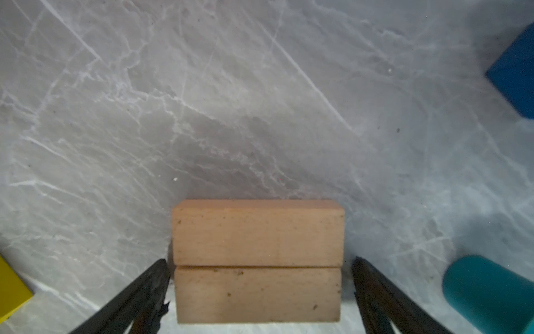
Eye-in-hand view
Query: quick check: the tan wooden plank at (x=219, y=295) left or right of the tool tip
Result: Left
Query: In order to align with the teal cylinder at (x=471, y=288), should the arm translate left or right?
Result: Right
